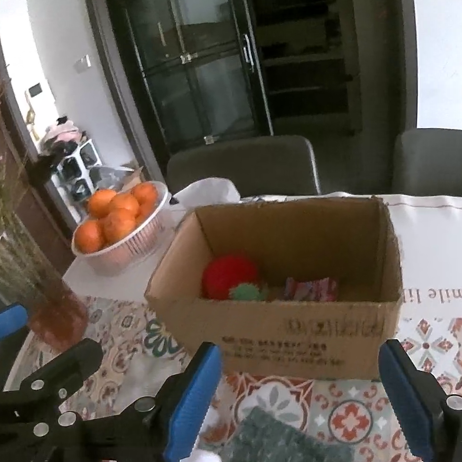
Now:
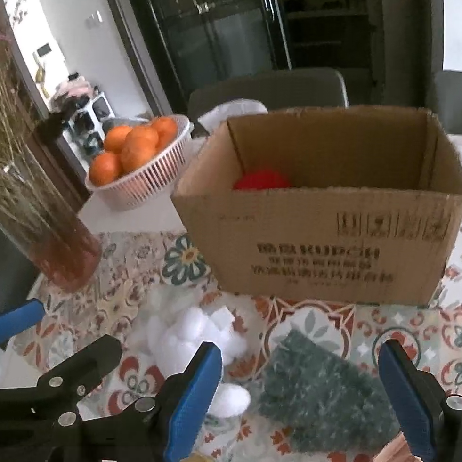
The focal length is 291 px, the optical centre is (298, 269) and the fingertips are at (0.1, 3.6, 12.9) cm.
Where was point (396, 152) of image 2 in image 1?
[351, 238]
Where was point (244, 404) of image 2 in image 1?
out of view
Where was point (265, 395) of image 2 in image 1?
[233, 460]
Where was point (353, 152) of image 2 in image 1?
[312, 240]
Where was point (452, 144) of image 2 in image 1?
[398, 237]
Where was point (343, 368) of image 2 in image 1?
[300, 439]
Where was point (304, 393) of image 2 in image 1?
[266, 460]
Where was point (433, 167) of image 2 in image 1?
[384, 258]
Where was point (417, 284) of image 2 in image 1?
[366, 366]
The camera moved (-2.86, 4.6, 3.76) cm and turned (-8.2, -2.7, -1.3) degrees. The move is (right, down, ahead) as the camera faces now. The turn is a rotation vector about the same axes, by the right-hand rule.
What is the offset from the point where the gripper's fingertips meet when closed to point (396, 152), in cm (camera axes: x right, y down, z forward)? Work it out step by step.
In image 1: (351, 238)
Lens distortion: too large to triangulate
Depth ≈ 29.5 cm
Right of the camera ≈ 11.0 cm
Down from the camera ≈ -13.2 cm
Offset = (right, down, depth) - fingertips = (11.0, -13.2, 29.5) - (0.1, 3.6, 12.9) = (10.9, -16.8, 16.6) cm
Between the fingers? no
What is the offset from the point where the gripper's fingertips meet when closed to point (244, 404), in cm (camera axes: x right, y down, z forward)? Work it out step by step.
In image 1: out of view, so can't triangulate
Depth ≈ 22.6 cm
Right of the camera ≈ -4.6 cm
Down from the camera ≈ 11.5 cm
Offset = (right, down, depth) - fingertips = (-4.6, 11.5, 22.6) - (0.1, 3.6, 12.9) = (-4.7, 7.9, 9.7) cm
Between the fingers? no
